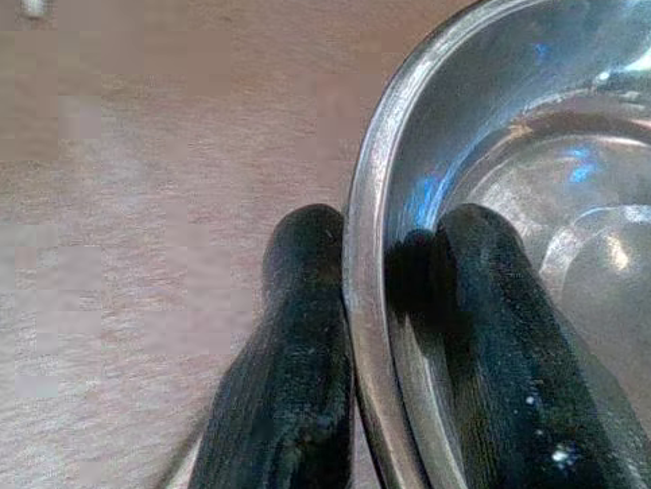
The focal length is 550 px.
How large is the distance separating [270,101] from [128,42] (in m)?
0.04

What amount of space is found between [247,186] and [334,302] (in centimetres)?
6.4

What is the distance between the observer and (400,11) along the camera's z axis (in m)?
0.18

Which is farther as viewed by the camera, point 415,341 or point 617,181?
point 617,181

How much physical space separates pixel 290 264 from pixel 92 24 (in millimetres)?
110

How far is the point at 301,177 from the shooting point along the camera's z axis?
0.439ft

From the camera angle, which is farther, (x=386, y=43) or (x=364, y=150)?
(x=386, y=43)

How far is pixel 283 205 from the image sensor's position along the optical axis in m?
0.13

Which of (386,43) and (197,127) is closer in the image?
(197,127)

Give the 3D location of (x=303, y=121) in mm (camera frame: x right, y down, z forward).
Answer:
(-6, -32, 144)

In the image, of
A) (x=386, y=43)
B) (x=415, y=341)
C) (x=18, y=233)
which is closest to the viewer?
(x=415, y=341)

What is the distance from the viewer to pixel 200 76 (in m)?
0.15

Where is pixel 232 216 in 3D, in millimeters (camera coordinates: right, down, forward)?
(-21, -7, 126)

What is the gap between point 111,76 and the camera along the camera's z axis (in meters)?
0.14

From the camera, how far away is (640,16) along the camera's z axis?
131 millimetres

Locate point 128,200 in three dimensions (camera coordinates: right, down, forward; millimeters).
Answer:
(-44, -10, 124)

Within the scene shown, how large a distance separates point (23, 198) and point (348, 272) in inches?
3.17

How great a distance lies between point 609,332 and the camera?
119 millimetres

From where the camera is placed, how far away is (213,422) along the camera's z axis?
0.214 ft

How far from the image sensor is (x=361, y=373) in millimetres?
72

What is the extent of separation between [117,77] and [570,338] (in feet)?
0.42

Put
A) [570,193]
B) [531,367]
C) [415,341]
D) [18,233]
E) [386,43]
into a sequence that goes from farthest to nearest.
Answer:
[386,43] → [570,193] → [18,233] → [415,341] → [531,367]

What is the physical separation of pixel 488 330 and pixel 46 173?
0.10 m
